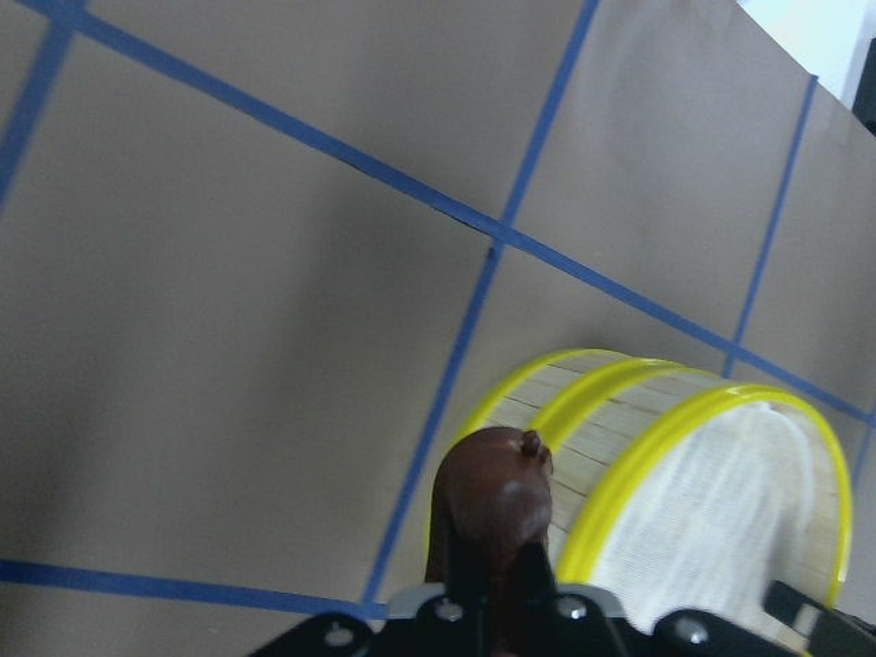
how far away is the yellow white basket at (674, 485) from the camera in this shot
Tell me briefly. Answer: In this image, the depth of the yellow white basket at (674, 485) is roughly 352mm.
